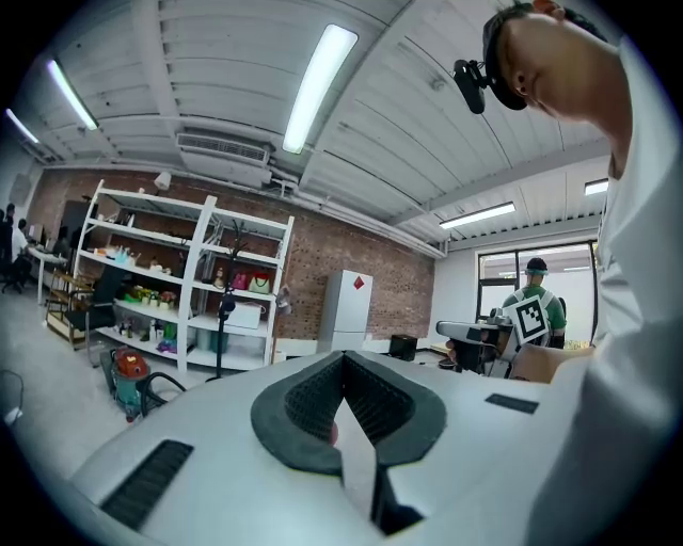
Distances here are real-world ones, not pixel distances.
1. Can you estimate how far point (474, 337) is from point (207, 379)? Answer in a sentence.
It comes to 2.27 m.
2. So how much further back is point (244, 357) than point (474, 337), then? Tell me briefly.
Approximately 1.52 m.
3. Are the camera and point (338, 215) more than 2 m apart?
Yes
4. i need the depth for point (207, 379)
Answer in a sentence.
It's roughly 1.26 m from the lens.
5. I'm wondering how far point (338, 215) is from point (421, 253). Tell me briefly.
About 2.50 m.
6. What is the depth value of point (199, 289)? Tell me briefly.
Somewhere near 1.85 m.
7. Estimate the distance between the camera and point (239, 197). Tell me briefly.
About 2.21 m from the camera.
